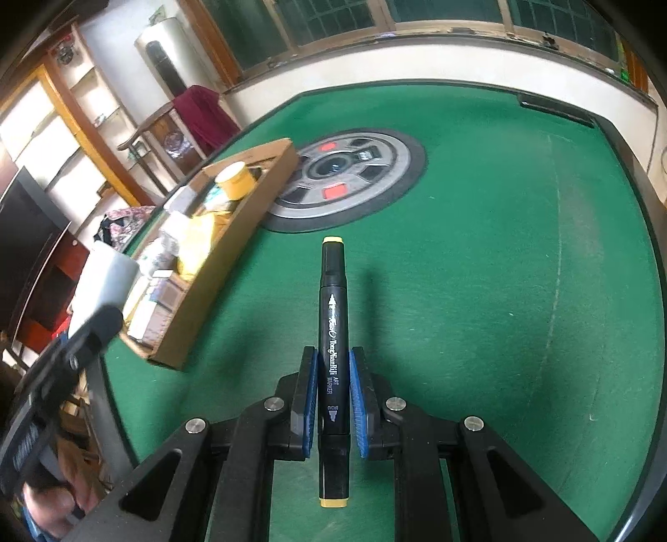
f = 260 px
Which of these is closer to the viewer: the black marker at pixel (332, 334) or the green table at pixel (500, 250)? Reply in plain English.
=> Going with the black marker.
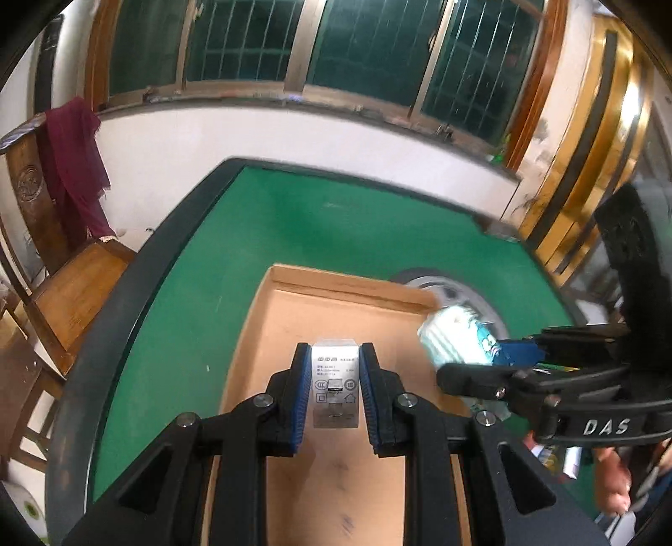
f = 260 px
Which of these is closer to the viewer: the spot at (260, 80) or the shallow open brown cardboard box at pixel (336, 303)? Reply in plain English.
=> Going with the shallow open brown cardboard box at pixel (336, 303).
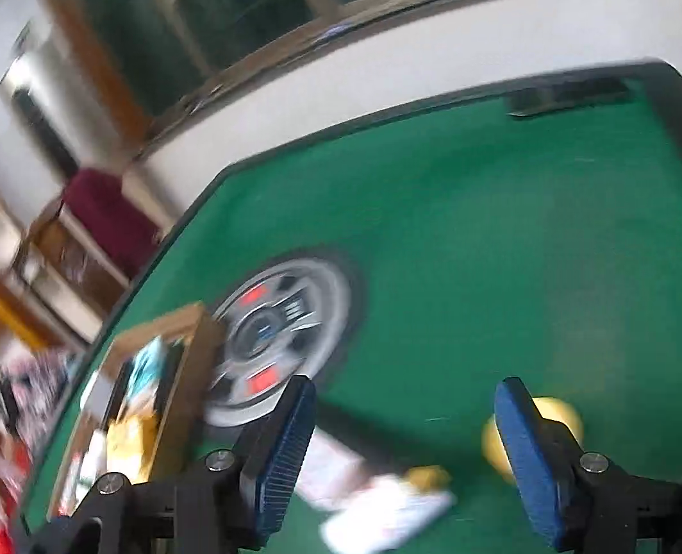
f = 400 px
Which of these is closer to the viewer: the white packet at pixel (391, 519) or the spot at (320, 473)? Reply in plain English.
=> Going with the white packet at pixel (391, 519).
